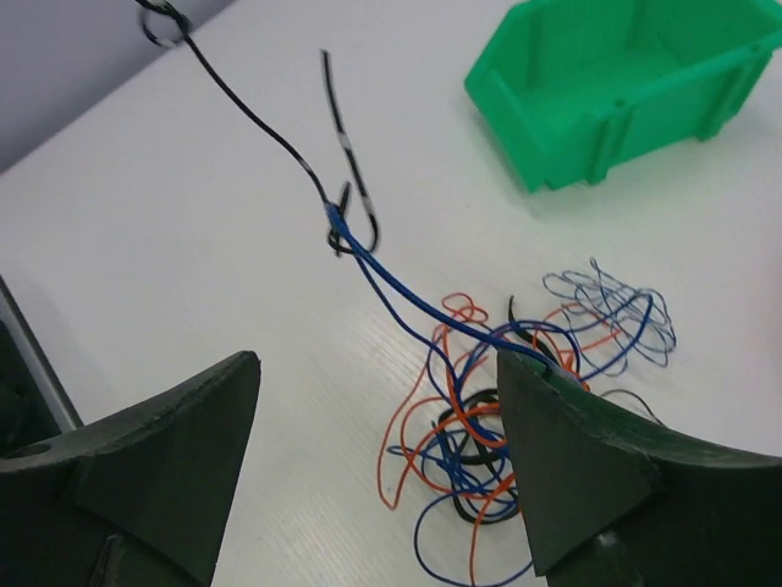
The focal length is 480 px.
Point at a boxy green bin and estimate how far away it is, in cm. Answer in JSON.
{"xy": [582, 86], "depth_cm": 39.2}
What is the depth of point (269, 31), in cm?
50.9
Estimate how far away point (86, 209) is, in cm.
44.4
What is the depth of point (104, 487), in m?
0.07
